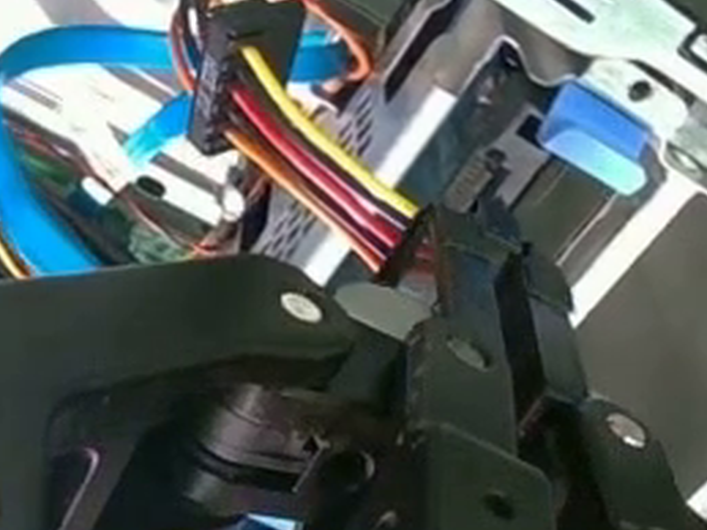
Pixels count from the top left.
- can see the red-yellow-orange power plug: 1.
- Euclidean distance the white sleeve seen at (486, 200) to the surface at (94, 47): Can't see any white sleeve.
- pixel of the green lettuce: Not in frame.
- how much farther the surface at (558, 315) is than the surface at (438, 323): 2.4cm.
